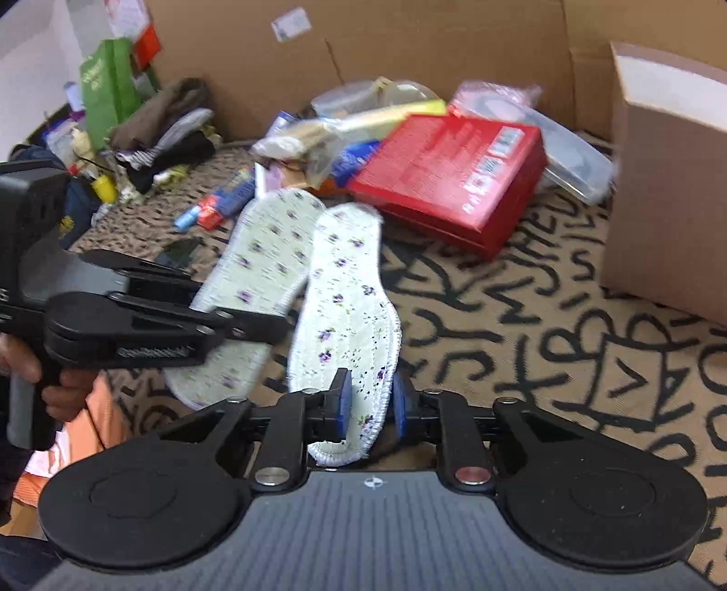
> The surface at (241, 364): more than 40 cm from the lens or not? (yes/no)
no
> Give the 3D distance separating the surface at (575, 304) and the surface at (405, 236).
14.6 cm
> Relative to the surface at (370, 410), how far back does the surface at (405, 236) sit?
14.3 cm
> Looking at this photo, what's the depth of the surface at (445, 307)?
20.6 cm
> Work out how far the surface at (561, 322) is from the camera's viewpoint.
17.2 cm
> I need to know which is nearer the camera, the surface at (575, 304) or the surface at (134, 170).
the surface at (575, 304)
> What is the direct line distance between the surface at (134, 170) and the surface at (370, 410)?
76.8 cm
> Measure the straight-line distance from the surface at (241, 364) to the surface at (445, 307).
13.2 cm
